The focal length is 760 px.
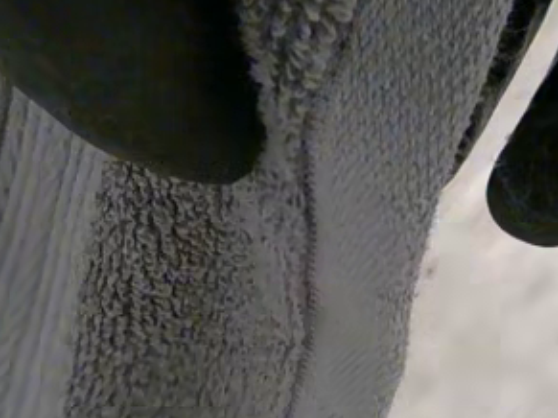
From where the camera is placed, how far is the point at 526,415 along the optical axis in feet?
1.898

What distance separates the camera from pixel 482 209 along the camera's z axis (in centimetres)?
68.8

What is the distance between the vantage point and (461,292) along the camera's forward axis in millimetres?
642

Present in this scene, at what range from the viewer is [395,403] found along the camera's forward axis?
0.592m

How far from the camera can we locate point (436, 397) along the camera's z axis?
0.592 meters

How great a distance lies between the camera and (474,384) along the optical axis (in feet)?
1.955
